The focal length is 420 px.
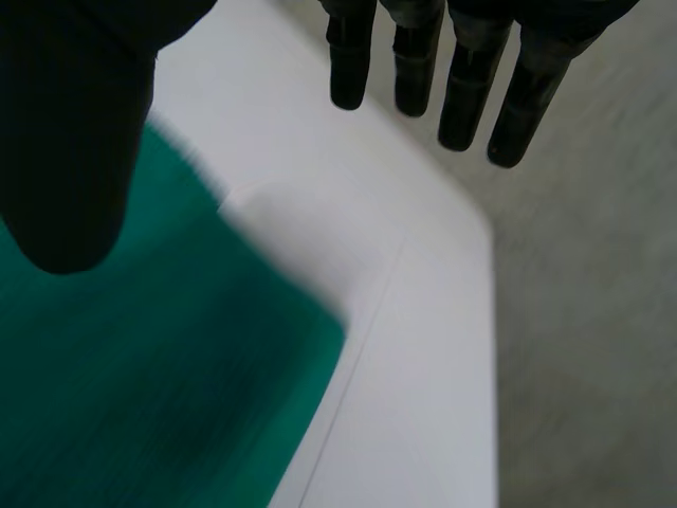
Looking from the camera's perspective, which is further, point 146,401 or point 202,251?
point 202,251

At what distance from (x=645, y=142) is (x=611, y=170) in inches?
1.91

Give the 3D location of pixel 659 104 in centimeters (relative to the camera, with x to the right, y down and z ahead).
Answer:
(39.7, -17.9, 50.4)

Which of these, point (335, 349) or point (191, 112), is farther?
point (191, 112)

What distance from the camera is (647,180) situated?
1.786ft

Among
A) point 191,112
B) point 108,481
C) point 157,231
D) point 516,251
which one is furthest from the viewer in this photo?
point 516,251

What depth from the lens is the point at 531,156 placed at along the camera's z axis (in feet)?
1.881

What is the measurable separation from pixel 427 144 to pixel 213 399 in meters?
0.515

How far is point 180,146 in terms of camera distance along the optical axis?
273 mm

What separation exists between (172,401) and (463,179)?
1.773 ft

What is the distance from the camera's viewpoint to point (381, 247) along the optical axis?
1.237 feet

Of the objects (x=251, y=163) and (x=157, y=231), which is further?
(x=251, y=163)

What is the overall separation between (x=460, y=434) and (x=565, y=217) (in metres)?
0.429

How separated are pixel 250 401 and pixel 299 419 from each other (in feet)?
0.094

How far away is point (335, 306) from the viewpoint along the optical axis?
0.282 m

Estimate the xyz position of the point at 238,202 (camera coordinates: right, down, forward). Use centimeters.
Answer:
(-6.5, -3.2, 28.1)

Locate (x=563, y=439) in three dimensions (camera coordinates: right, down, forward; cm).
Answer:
(43.2, 35.7, 78.0)

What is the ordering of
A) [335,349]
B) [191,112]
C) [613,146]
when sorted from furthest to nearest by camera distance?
[613,146]
[191,112]
[335,349]

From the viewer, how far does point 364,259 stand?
34.4cm

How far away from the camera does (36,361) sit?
0.150 metres

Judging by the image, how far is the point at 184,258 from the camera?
0.221m

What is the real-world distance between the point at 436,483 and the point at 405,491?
0.094 ft

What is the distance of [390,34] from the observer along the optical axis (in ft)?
1.832
